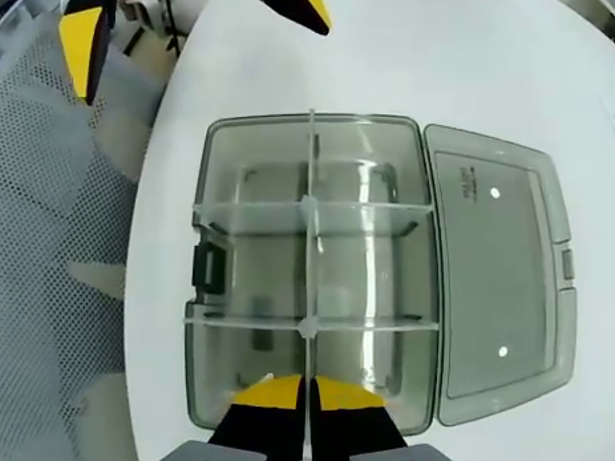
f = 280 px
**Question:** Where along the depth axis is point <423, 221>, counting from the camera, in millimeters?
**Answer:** 137 mm from the camera.

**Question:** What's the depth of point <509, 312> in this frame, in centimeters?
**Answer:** About 13.0 cm from the camera.

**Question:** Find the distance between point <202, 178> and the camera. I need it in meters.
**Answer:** Looks like 0.138 m.

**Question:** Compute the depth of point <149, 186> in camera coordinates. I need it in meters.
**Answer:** Estimated at 0.192 m.

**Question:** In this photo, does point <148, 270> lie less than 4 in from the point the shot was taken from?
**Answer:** No

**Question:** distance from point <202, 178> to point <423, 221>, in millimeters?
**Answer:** They're about 116 mm apart.

